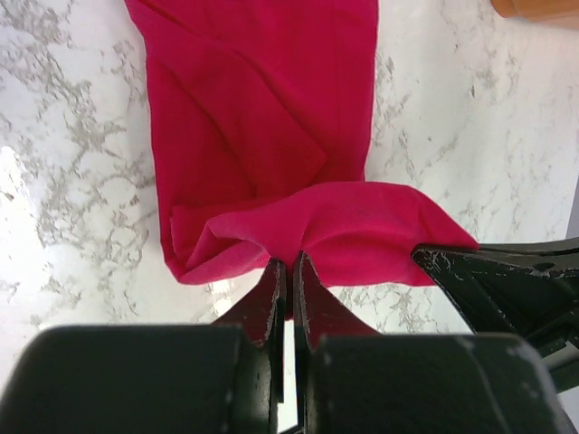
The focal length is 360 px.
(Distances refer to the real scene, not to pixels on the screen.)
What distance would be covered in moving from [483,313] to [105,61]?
294 millimetres

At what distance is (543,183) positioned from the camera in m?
0.517

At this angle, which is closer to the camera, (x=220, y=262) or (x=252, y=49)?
(x=220, y=262)

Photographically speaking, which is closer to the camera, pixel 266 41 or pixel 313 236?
pixel 313 236

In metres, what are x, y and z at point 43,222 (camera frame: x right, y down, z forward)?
(-0.171, 0.003, 0.239)

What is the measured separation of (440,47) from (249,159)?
0.241 m

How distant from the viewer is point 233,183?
0.285 m

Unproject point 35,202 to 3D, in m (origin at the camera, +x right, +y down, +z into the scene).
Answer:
(-0.172, -0.011, 0.234)

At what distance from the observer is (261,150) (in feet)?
0.920

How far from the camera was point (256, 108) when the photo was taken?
271 mm

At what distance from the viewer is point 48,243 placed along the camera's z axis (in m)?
0.243

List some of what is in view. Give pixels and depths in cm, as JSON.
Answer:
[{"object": "shirt", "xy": [270, 117], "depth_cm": 27.8}]

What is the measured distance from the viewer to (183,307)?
30.2cm

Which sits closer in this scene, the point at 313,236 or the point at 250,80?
the point at 313,236

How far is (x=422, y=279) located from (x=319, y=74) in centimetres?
18.3

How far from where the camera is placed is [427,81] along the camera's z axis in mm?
365

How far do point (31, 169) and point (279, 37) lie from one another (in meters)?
0.198

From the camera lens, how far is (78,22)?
22.1 cm
